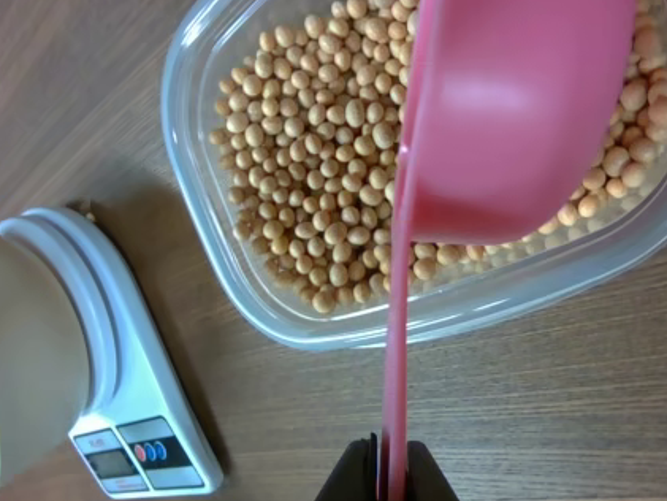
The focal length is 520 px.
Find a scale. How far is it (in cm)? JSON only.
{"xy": [135, 435], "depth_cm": 35.0}
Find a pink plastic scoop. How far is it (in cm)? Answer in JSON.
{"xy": [518, 54], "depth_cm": 8.3}
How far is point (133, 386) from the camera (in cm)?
33.0
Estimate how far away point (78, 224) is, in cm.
32.4
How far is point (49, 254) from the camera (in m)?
0.311
